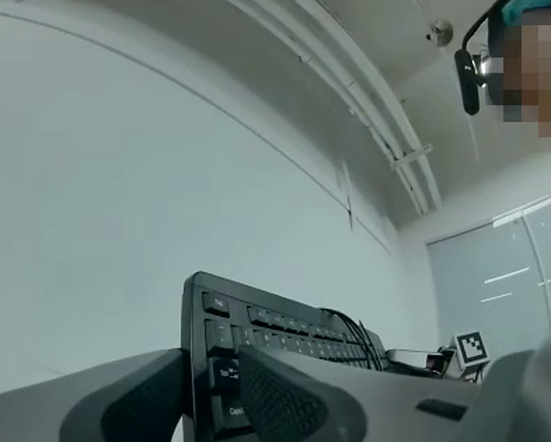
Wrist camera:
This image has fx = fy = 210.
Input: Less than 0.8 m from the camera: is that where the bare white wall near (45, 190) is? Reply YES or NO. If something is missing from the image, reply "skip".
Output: YES
